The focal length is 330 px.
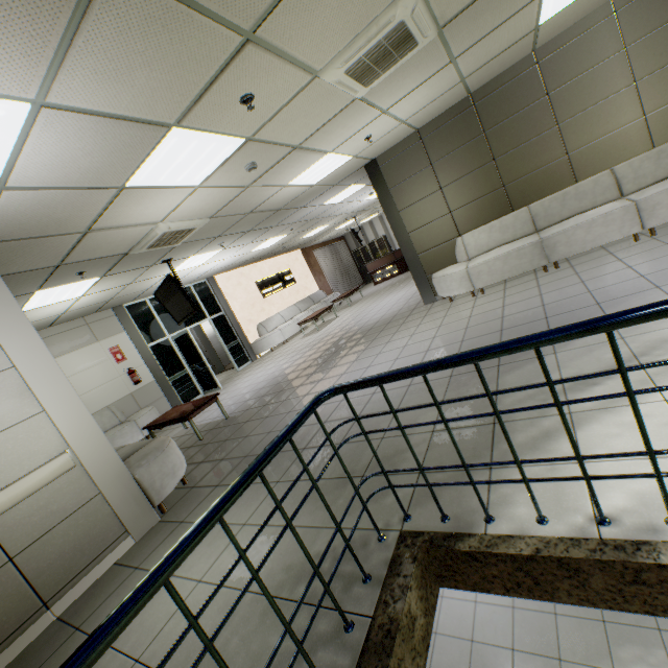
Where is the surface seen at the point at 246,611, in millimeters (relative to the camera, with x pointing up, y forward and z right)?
(-1674, 2018, -526)

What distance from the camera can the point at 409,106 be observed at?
5.07 metres

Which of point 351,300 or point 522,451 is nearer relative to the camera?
point 522,451

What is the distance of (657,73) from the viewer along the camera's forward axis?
15.9ft

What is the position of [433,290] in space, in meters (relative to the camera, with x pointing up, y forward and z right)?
(0.96, 7.43, 2.22)

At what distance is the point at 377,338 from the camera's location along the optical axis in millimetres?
6770

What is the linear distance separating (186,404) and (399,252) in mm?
12473

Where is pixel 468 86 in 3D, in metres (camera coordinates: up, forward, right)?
(4.02, 5.41, 2.17)

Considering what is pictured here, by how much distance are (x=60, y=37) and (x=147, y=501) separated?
12.9 feet

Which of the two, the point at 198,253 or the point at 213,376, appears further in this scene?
the point at 213,376

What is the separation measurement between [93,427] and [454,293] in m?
5.97

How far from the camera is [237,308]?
39.8 ft

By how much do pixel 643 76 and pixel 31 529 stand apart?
9259 millimetres

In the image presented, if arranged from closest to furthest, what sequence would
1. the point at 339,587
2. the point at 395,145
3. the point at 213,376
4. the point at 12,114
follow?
the point at 339,587 → the point at 12,114 → the point at 395,145 → the point at 213,376

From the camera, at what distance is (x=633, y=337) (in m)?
2.79

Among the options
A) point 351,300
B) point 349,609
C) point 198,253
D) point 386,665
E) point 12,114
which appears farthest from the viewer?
point 351,300

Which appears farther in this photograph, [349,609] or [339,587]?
[339,587]

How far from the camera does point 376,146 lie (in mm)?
6195

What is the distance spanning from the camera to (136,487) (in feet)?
11.8

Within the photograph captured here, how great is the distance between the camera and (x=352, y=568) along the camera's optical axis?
196 cm

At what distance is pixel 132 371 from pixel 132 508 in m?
5.93

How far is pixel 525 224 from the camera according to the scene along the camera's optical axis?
19.7ft

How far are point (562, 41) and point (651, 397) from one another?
5.96 m
